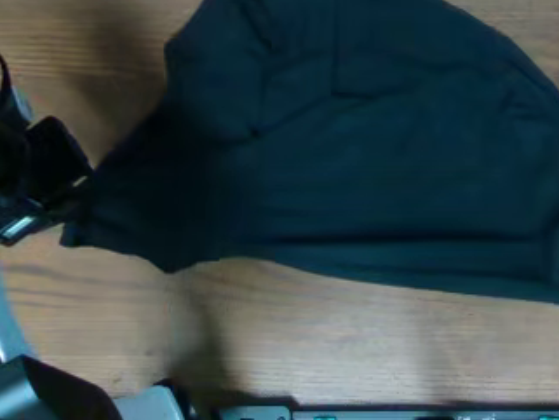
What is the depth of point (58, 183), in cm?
65.1
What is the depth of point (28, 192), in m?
0.634
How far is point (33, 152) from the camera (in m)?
0.634
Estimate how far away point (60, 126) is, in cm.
67.0
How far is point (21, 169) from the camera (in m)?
0.615
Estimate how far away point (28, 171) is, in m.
0.623
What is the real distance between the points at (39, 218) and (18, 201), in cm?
3.2
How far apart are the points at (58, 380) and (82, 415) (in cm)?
2.7
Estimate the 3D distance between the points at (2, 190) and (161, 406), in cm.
22.1
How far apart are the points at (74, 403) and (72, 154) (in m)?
0.270
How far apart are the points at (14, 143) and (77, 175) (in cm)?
6.0
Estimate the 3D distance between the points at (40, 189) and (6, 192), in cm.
3.3
